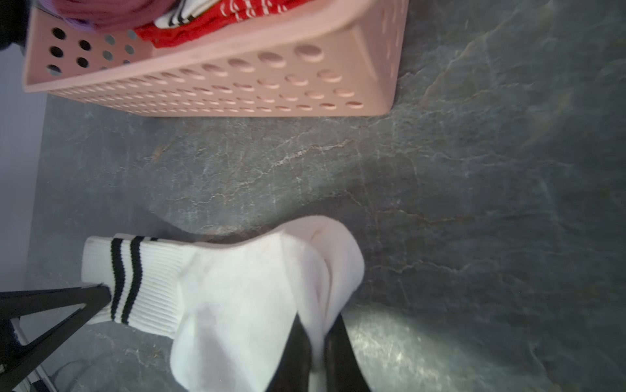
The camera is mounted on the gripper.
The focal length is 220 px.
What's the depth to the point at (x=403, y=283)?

It's about 11.8 centimeters away.

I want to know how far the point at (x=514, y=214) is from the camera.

It's 9.9 centimeters away.

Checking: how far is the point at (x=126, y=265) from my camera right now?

Estimated at 19.1 centimeters.

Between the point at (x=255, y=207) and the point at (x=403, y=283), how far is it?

They're about 11.1 centimeters apart.

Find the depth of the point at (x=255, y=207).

The depth is 16.7 centimeters.

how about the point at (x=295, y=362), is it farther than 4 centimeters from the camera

yep

